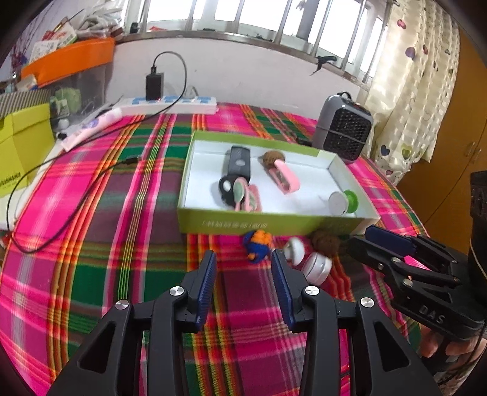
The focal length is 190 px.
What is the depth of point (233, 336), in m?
0.12
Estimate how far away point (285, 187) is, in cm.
23.5
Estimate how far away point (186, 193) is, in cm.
20.1
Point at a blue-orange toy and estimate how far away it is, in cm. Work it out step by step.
Location: (258, 244)
Edges: (254, 230), (263, 259)
Size in pixels = sqrt((263 - 254)**2 + (259 - 230)**2) = 30 px
Physical size ~ 2.7 cm
Distance from the camera = focal length * physical size / size in pixels = 190 * 2.7 / 30 = 17.1 cm
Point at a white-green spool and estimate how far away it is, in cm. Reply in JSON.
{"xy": [344, 203], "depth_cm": 21.0}
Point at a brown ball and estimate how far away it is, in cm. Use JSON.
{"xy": [272, 158], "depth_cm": 25.1}
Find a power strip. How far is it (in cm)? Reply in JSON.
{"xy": [190, 107], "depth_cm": 36.2}
